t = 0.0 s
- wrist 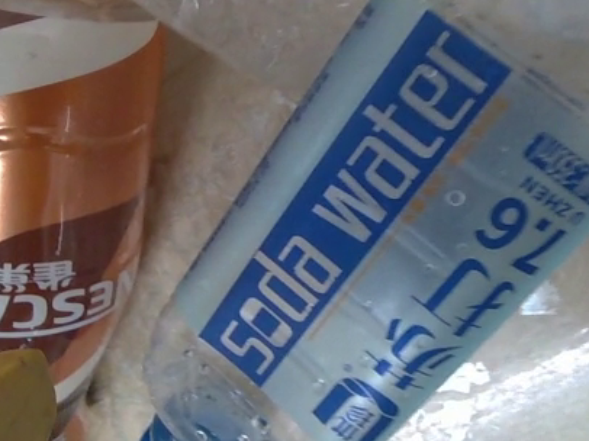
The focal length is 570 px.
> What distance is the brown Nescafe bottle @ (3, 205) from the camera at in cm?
12.5cm
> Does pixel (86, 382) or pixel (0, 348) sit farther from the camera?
pixel (86, 382)
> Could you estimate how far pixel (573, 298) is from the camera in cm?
13.8cm
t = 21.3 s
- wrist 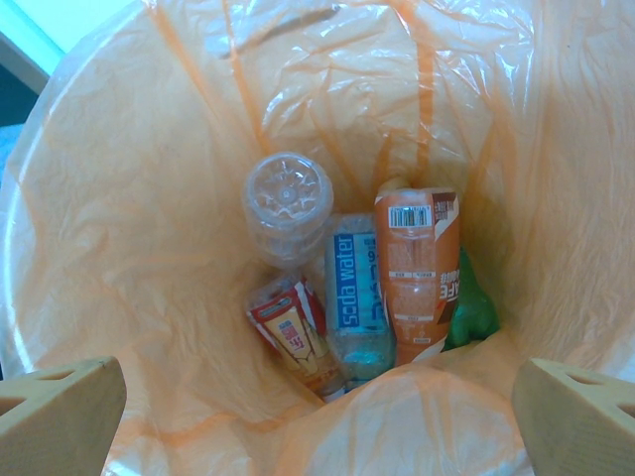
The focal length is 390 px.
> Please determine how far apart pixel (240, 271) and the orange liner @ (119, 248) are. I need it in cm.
13.9cm
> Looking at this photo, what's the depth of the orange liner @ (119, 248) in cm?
22.4cm
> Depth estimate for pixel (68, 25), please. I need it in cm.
54.6cm
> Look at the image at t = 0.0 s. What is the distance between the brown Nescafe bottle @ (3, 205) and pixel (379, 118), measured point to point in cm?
8.4cm
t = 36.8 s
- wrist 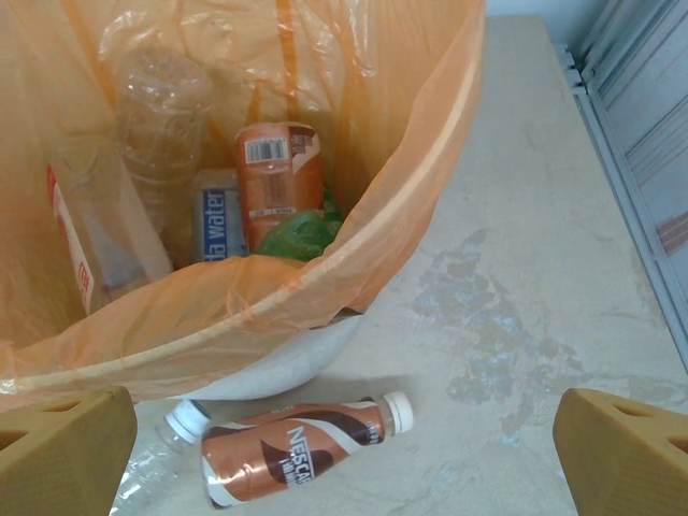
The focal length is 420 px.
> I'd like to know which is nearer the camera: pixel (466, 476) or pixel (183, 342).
pixel (183, 342)
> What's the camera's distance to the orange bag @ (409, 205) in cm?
11.0cm
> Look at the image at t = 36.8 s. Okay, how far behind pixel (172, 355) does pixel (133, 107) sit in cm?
18.0cm
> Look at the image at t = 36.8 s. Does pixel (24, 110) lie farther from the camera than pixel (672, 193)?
no
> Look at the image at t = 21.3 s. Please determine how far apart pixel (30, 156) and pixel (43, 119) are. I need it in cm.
2.1cm
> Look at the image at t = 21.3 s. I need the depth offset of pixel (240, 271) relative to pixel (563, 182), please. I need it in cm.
15.7cm
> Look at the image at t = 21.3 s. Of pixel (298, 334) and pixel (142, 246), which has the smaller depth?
pixel (142, 246)
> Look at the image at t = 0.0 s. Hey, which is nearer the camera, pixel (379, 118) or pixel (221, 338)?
pixel (379, 118)
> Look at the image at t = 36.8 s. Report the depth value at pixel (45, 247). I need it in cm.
28.0cm
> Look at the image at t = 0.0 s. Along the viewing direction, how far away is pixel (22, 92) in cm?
11.6cm
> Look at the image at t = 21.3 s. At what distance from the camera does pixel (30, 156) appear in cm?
17.9cm
